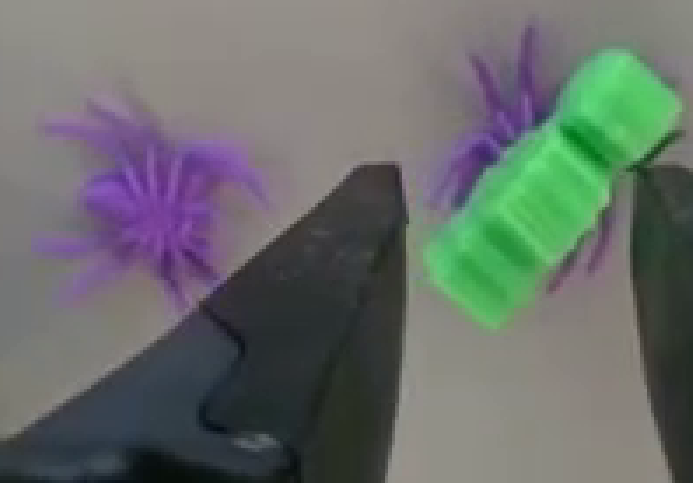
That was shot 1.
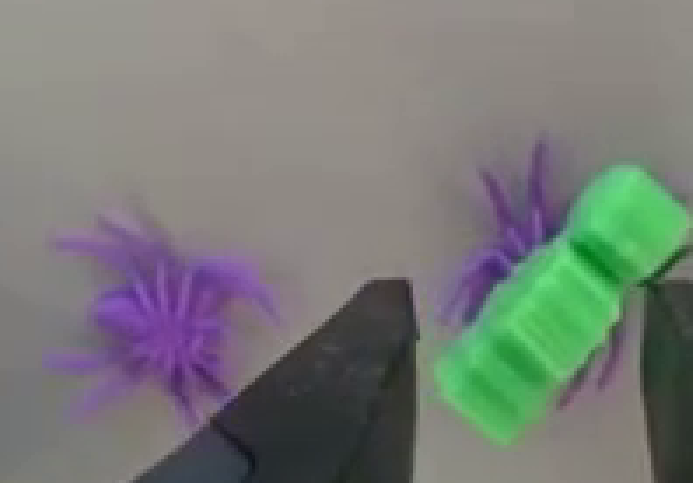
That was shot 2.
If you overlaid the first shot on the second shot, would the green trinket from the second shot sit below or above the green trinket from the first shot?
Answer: Below.
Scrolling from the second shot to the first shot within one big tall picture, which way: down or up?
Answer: Down.
